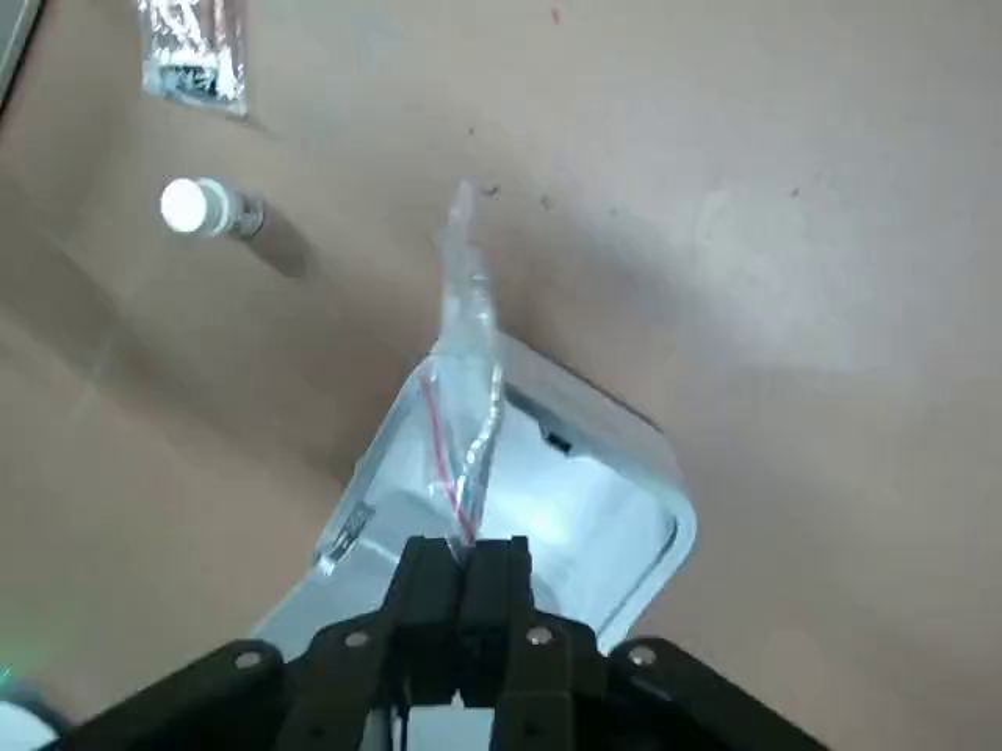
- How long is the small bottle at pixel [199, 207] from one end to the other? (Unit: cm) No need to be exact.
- 7 centimeters
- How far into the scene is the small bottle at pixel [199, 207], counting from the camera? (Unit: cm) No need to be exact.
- 34 centimeters
